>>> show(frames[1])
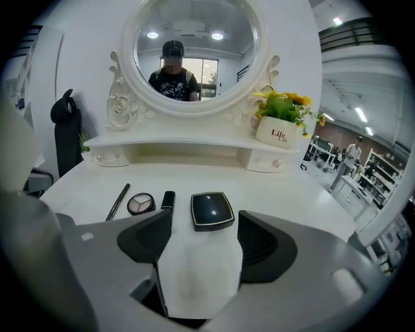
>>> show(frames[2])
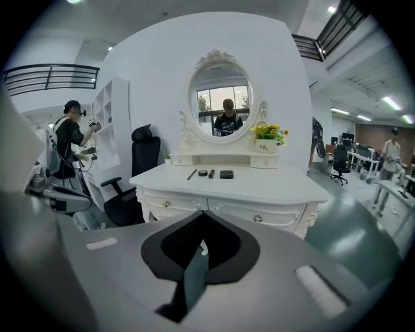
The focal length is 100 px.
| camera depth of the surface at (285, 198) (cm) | 23.9 |
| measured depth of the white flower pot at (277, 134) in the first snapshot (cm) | 23.2 |
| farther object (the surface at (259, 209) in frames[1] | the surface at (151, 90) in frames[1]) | surface at (151, 90) in frames[1] |
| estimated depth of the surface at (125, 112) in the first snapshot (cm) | 26.6 |
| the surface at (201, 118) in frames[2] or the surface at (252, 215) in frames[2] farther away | surface at (201, 118) in frames[2] |
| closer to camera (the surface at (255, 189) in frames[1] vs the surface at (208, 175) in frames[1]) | surface at (255, 189) in frames[1] |
